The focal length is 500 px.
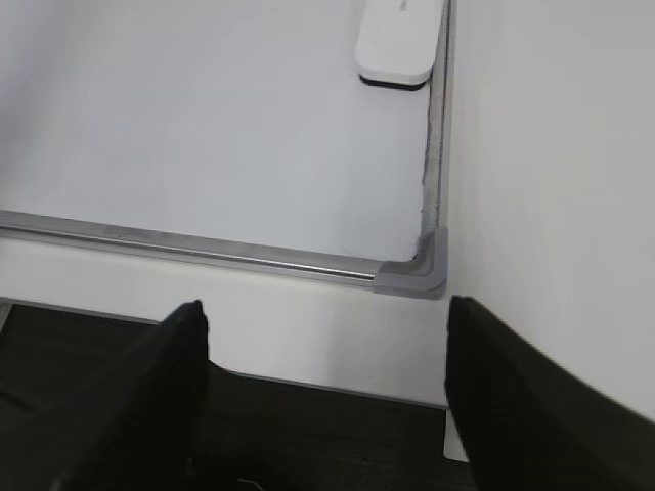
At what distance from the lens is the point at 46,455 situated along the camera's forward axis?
0.208 feet

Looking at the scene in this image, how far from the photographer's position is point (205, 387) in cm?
11.5

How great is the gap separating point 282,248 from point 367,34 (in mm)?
187

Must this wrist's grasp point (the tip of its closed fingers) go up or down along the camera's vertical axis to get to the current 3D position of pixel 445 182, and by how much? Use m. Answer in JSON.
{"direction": "up", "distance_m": 0.058}

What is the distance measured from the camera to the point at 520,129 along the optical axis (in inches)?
15.30

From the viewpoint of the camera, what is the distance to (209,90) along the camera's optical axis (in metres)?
0.411

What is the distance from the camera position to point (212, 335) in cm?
32.5

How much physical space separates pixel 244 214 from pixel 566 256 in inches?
8.79

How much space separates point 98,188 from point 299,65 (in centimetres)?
18.6

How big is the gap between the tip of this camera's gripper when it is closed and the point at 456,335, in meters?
0.031

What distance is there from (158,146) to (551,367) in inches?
14.01

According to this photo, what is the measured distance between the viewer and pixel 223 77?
0.418 m

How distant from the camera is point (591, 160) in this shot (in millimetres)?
374

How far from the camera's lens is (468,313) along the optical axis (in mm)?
107

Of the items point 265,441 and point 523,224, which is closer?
point 523,224

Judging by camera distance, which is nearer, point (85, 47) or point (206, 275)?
point (206, 275)

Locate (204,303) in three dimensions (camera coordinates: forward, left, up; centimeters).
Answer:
(33.5, 8.4, -5.1)

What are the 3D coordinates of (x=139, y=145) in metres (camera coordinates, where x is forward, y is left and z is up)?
(0.389, 0.147, 0.063)

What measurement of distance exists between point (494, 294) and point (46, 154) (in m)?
0.345

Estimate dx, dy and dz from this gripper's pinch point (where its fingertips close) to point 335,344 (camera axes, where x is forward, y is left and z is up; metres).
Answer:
(0.198, -0.005, -0.049)

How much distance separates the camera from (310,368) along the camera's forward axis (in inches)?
12.32

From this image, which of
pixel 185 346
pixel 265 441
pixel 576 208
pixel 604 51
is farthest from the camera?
pixel 265 441

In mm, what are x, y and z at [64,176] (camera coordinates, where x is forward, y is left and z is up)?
(378, 198, 38)

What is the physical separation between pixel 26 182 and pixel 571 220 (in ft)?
1.300

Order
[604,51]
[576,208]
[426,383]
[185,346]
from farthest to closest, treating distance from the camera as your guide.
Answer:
[604,51], [576,208], [426,383], [185,346]

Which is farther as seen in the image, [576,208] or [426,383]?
[576,208]

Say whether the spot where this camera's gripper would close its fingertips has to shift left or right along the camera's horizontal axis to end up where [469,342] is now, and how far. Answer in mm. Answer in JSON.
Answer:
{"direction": "right", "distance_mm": 29}
